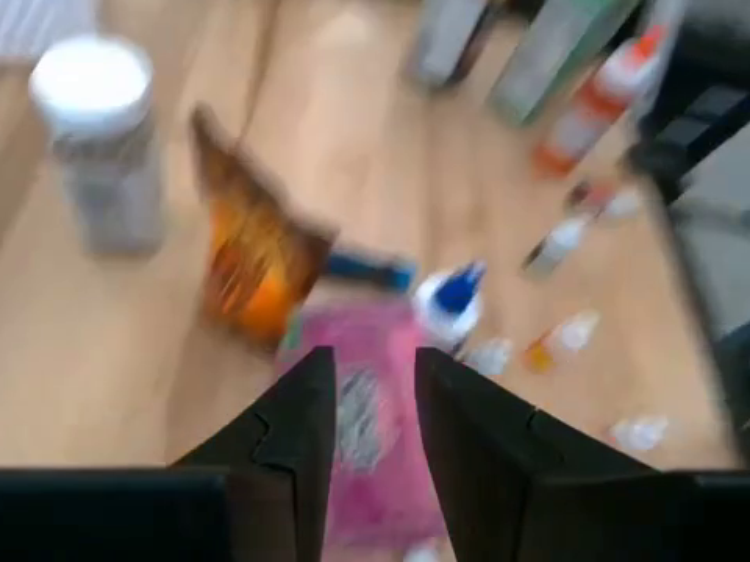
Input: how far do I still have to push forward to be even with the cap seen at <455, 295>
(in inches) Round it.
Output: 3in
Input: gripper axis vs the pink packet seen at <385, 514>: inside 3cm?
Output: no
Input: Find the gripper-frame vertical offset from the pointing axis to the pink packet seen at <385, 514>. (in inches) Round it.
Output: down 2in
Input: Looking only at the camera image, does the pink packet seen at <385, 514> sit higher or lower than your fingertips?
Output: lower
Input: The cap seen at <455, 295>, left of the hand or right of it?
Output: right
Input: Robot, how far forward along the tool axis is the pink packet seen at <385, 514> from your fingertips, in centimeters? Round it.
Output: 2cm
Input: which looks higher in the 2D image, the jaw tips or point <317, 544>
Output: the jaw tips
